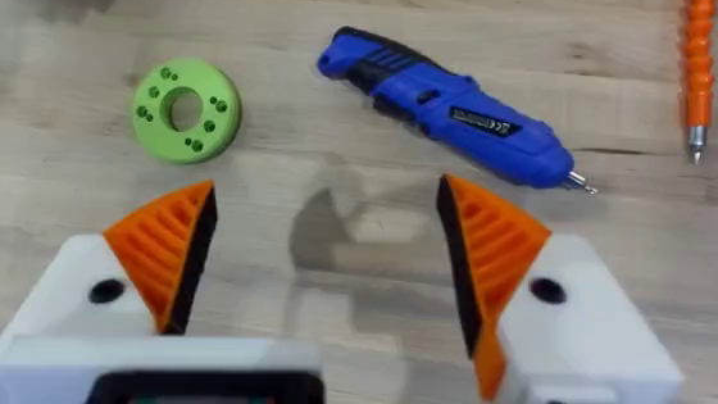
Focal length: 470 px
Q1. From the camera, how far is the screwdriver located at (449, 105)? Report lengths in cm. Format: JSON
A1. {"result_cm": 34.2}

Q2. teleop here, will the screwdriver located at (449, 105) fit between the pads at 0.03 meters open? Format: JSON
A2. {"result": false}

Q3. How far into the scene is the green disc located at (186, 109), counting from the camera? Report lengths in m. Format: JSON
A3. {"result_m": 0.407}

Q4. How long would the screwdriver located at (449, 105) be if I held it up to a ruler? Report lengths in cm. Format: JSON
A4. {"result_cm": 22.6}

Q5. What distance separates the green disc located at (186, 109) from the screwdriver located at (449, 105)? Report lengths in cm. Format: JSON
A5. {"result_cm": 21.9}

